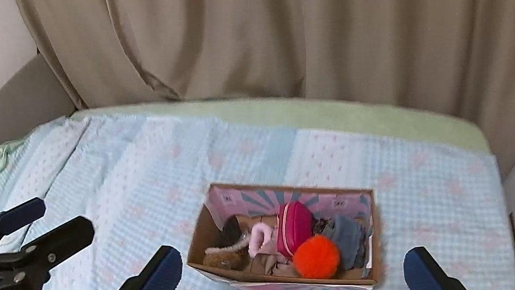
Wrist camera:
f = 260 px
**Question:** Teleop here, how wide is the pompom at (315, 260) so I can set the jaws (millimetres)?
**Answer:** 71 mm

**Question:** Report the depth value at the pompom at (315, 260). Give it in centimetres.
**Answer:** 38.1 cm

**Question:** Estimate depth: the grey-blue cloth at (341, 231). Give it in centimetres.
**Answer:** 42.4 cm

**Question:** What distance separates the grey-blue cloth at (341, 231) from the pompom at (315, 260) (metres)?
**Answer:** 0.073 m

